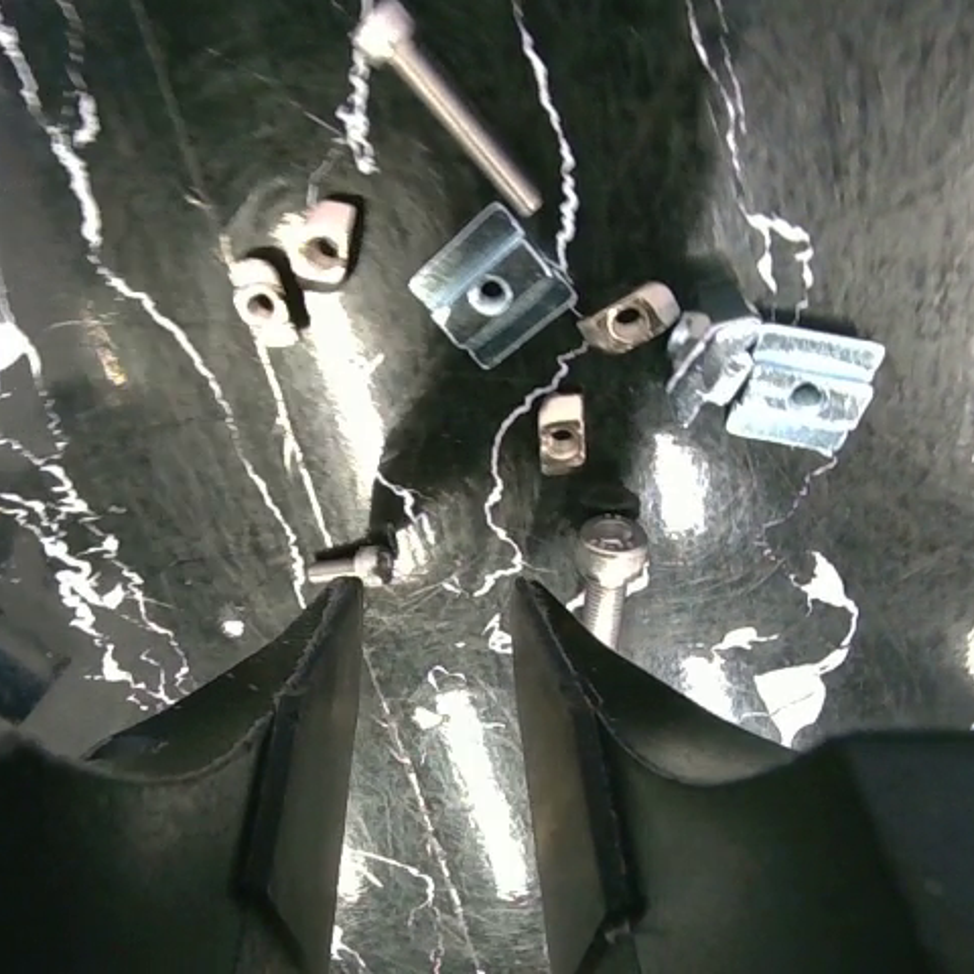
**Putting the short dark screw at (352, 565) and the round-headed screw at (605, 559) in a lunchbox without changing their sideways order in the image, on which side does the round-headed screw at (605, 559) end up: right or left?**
Right.

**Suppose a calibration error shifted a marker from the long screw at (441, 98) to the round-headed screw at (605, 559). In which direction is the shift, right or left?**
Right.

